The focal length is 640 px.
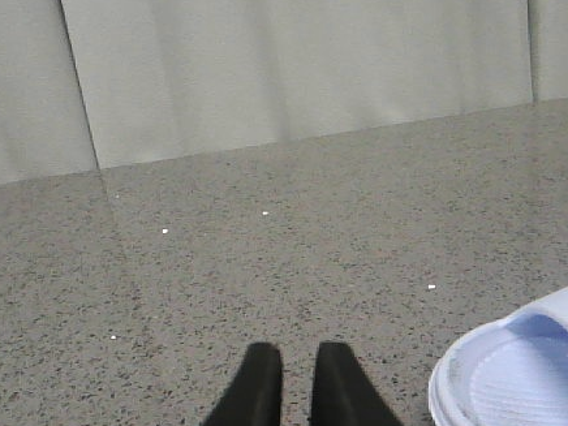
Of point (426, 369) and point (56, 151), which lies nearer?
point (426, 369)

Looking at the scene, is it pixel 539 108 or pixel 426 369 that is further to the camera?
pixel 539 108

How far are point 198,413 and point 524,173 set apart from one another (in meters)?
0.302

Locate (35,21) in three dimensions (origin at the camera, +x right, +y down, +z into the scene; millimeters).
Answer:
(-214, -166, 563)

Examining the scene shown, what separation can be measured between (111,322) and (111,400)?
0.071 meters

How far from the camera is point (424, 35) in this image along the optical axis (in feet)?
1.951

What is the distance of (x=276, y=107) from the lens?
0.622 meters

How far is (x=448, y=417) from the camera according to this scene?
7.87 inches

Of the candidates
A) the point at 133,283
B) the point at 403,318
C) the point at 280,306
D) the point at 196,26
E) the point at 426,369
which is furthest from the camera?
the point at 196,26

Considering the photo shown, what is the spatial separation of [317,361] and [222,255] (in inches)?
11.99

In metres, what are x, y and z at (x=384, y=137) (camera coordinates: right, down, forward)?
(0.094, -0.070, 0.591)

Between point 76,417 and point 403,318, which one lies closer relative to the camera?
point 76,417

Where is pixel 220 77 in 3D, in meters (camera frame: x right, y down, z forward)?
(-0.059, -0.126, 0.596)

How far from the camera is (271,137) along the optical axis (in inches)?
24.73

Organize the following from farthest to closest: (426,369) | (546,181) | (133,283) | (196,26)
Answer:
1. (196,26)
2. (546,181)
3. (133,283)
4. (426,369)

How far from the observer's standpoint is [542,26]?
0.600 metres

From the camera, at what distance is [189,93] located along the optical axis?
1.956 feet

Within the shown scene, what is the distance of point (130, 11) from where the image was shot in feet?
1.818

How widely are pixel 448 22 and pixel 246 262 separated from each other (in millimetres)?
345

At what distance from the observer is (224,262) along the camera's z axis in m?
0.395

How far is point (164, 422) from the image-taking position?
26.4 cm

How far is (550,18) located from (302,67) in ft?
0.771

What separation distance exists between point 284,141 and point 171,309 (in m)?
0.313
